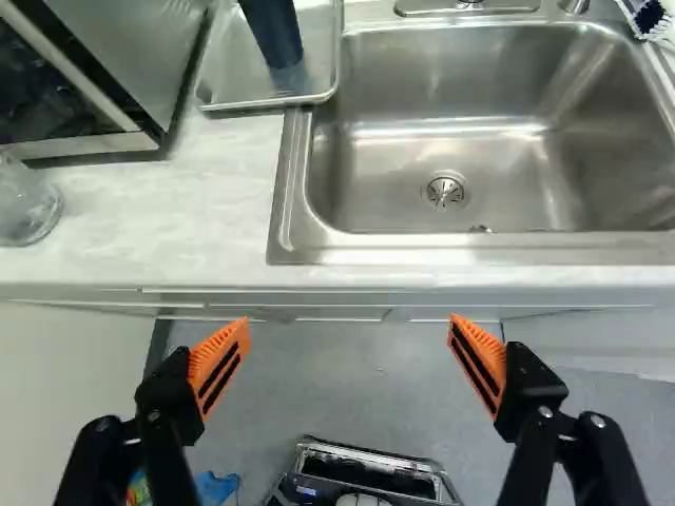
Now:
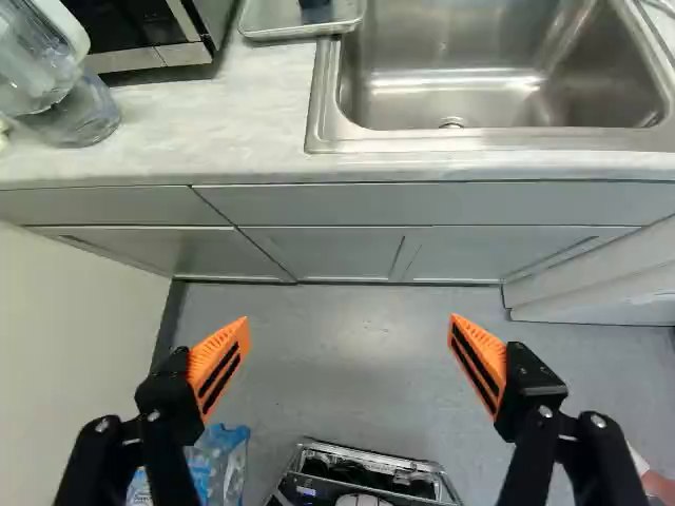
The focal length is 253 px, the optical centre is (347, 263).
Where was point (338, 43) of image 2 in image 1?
[309, 116]
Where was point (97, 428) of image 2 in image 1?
on the gripper
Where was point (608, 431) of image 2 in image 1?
on the gripper
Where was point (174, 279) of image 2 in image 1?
[158, 320]
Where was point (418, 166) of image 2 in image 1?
[399, 282]
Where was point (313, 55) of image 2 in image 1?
[281, 130]
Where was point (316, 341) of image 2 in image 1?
[307, 383]
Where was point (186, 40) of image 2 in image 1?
[123, 130]
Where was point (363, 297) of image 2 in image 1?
[355, 335]
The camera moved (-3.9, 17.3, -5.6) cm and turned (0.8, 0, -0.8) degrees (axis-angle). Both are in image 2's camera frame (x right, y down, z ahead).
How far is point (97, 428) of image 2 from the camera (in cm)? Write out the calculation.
Same point in image 1: it moves with the camera, so can't triangulate
Depth ≈ 9.7 cm
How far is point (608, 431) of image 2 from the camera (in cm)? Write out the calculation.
Same point in image 1: it moves with the camera, so can't triangulate
Depth ≈ 9.3 cm
